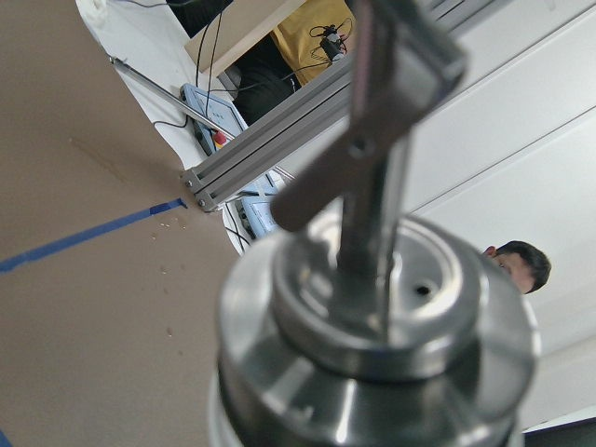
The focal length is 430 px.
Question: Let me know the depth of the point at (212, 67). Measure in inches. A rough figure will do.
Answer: 48 inches.

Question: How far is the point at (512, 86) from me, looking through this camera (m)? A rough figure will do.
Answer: 2.24 meters.

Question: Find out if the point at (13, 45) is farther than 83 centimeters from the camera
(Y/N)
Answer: N.

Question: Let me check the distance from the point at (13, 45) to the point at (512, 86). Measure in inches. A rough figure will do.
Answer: 92 inches.

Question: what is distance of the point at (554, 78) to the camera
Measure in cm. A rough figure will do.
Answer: 218 centimeters.

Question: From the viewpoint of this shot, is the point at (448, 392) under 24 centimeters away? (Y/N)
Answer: Y.

